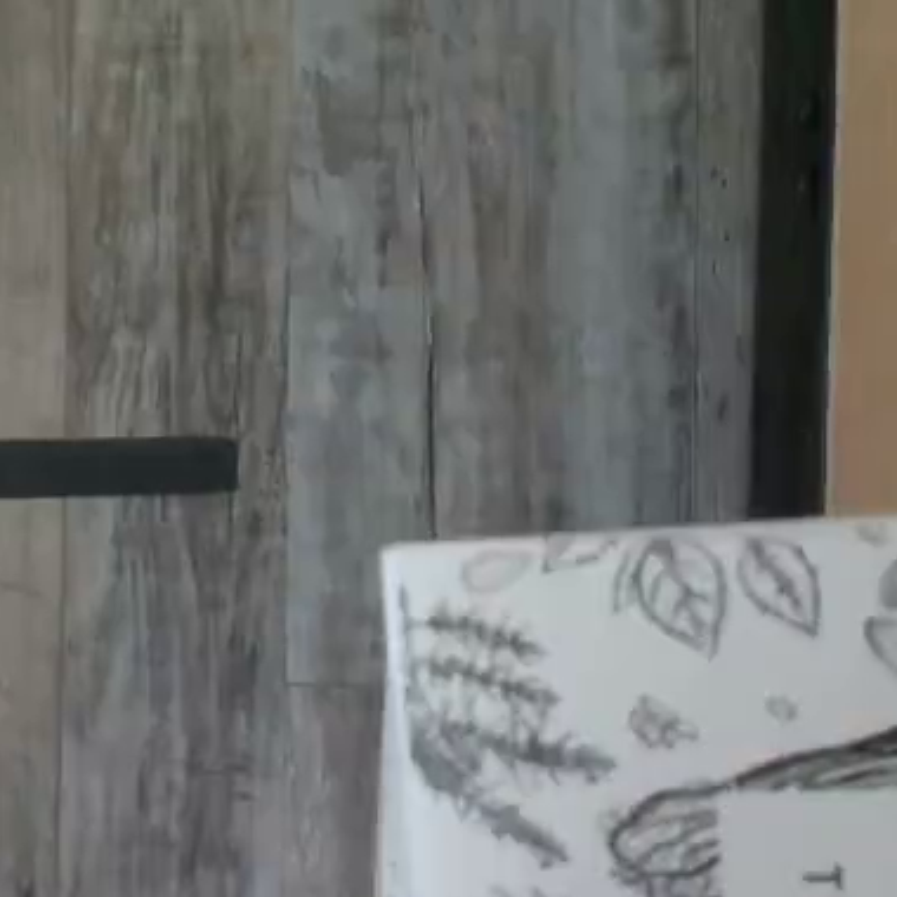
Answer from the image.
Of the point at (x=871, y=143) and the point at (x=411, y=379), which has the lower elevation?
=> The point at (x=411, y=379) is lower.
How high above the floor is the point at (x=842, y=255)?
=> Its height is 7.2 centimeters.
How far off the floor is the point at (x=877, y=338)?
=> It's 7.3 centimeters up.
